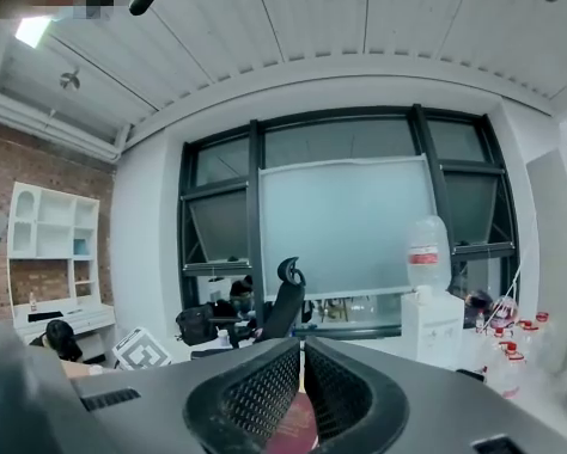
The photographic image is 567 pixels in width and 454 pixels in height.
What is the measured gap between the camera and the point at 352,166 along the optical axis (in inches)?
60.05

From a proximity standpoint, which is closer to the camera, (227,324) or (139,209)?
(227,324)

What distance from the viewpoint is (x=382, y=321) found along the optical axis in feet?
4.54

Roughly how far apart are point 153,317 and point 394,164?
2.71m

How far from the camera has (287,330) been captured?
83.6 cm

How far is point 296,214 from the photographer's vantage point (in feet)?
5.25

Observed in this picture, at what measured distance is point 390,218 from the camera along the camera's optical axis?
138.0 centimetres

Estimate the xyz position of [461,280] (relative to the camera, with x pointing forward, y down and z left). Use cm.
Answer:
(139.4, 54.5, -194.7)

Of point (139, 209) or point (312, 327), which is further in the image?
point (139, 209)

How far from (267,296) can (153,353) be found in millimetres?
1406

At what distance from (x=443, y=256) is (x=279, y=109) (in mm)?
1801

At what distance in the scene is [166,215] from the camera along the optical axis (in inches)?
67.84

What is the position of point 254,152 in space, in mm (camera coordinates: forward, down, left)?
(1699, -712, 285)

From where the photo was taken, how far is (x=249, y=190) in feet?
5.45

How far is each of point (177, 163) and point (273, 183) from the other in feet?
3.80

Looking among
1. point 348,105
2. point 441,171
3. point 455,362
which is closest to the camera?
point 455,362

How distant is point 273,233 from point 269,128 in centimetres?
111.5

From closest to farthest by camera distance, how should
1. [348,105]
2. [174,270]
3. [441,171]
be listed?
1. [441,171]
2. [348,105]
3. [174,270]

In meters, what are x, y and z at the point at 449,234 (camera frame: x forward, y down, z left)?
(1.137, 0.030, -1.350)

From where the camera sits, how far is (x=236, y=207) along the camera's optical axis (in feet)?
5.91

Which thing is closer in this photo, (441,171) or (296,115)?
(441,171)

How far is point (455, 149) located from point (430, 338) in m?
1.86

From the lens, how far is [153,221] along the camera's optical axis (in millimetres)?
1632
